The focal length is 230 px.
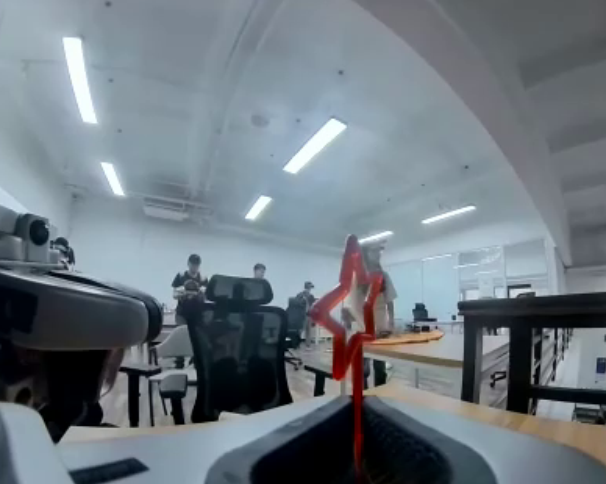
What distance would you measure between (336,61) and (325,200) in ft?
11.30

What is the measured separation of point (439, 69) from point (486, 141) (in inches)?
126.86

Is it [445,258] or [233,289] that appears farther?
[445,258]

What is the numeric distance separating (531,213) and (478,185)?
1.34 m

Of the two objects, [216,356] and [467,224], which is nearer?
[216,356]

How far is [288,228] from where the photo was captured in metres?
6.97

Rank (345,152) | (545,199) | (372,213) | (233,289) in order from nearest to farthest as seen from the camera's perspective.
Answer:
(233,289) < (545,199) < (345,152) < (372,213)

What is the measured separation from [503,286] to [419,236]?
2.46m

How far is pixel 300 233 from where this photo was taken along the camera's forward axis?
6861mm

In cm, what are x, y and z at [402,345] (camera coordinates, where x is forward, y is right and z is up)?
(131.4, 61.4, -66.0)

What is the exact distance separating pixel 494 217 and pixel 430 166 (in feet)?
6.72

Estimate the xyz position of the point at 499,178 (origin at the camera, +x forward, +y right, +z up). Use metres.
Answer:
(3.811, 3.897, 1.489)

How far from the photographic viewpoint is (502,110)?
1.09m

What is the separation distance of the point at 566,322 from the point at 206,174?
5.45 meters

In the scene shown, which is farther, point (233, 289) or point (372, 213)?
point (372, 213)

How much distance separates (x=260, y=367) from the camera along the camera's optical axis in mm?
1207

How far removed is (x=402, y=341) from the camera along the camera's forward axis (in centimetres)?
142.6

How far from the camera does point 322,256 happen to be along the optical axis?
6984mm

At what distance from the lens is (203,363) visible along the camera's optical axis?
110.9 cm

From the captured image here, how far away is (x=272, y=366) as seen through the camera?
1.23 metres

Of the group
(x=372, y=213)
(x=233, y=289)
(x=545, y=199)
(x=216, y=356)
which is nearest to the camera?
(x=216, y=356)

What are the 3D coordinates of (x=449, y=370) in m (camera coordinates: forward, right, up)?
(0.835, 0.648, -0.585)

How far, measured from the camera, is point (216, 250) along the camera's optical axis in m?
6.03
